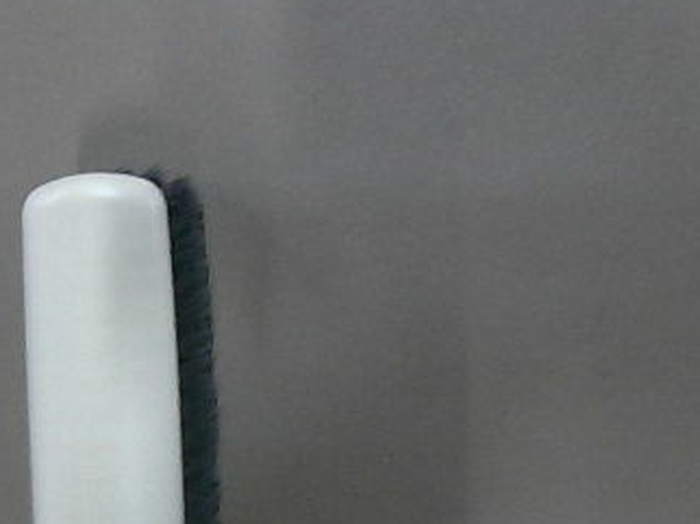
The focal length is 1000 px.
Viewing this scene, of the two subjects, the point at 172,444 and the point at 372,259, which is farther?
the point at 372,259

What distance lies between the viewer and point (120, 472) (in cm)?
26.7

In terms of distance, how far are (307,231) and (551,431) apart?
3.85 inches

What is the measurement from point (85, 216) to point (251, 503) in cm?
11.0

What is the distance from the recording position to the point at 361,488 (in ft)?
1.038

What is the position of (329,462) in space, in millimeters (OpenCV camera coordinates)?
(-6, 63, 317)

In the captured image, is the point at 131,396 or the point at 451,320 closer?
the point at 131,396

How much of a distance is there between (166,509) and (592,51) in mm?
185

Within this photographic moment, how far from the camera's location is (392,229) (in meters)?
0.315

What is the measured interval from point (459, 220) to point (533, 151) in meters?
0.031

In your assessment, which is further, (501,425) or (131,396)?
(501,425)

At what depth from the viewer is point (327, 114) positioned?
1.040ft

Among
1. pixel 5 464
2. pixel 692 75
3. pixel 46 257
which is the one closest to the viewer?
pixel 46 257

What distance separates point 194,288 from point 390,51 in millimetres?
97

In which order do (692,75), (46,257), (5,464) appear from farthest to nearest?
(5,464)
(692,75)
(46,257)

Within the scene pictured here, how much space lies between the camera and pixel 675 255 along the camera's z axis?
0.307 m

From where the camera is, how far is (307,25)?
31.7 centimetres

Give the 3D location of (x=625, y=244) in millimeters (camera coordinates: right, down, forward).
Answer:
(85, -5, 308)

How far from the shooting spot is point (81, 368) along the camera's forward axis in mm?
266

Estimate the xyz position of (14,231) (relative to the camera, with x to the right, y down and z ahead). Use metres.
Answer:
(-0.109, -0.010, 0.327)

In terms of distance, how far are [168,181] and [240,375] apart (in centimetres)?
6.6

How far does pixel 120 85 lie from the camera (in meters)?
0.323

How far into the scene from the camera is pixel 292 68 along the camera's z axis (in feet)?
1.043
